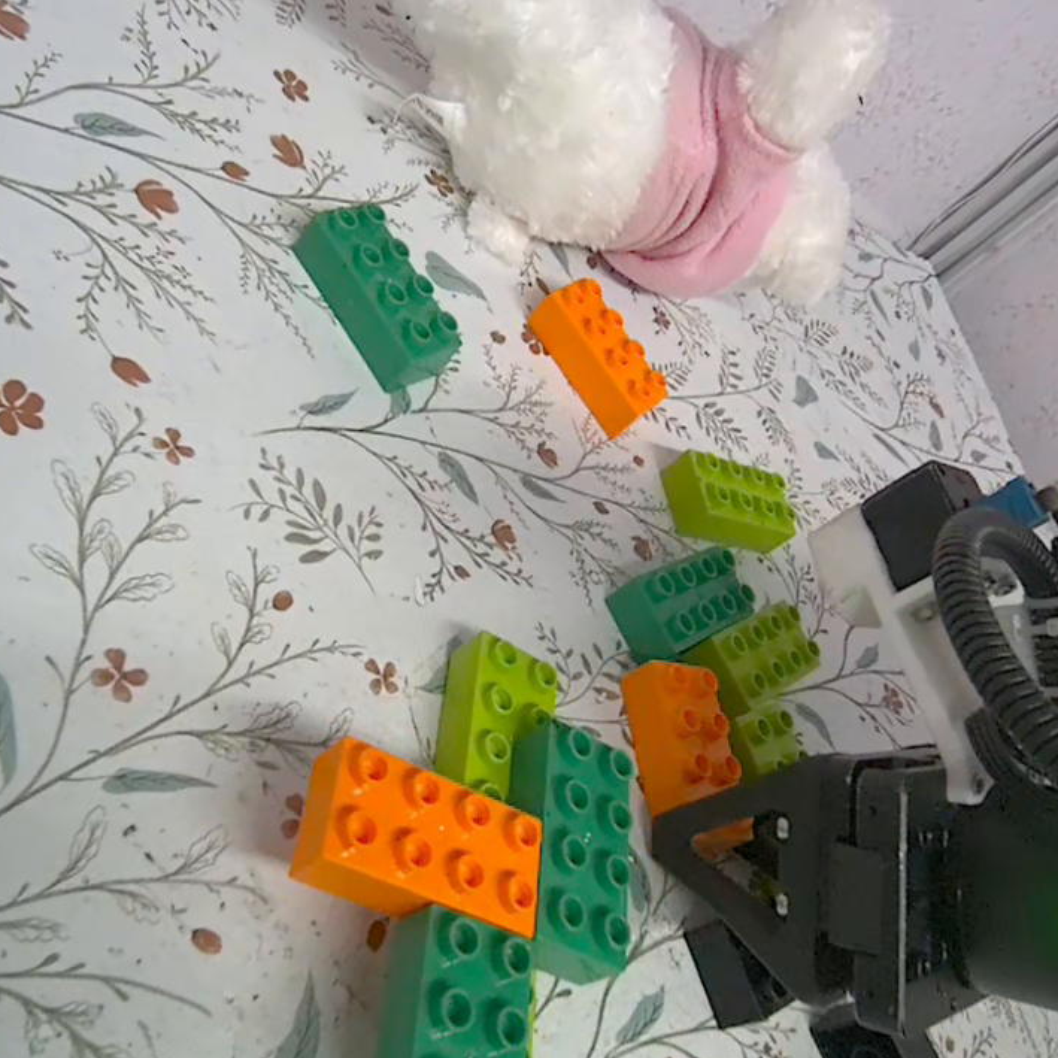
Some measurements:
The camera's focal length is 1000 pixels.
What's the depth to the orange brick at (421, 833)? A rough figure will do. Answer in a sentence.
The range from the camera to the orange brick at (421, 833) is 26 centimeters.
